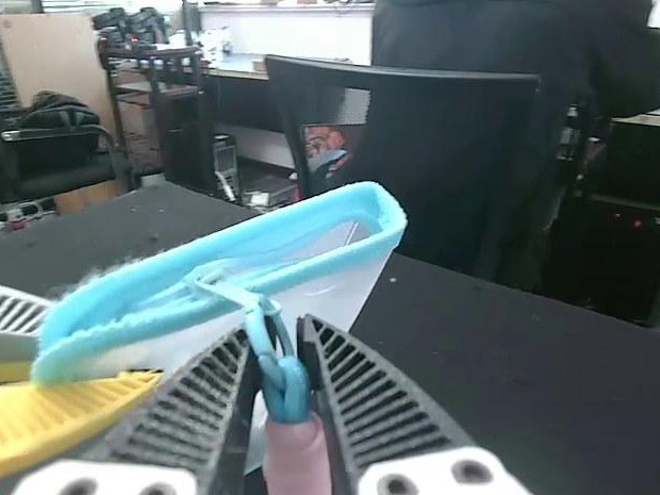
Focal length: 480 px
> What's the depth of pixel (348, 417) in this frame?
9.1 cm
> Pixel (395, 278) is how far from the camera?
49.1 cm
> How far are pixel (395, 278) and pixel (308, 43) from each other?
243.9 cm
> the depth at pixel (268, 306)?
13.3 cm
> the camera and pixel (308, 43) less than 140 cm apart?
No
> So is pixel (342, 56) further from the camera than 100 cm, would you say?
Yes
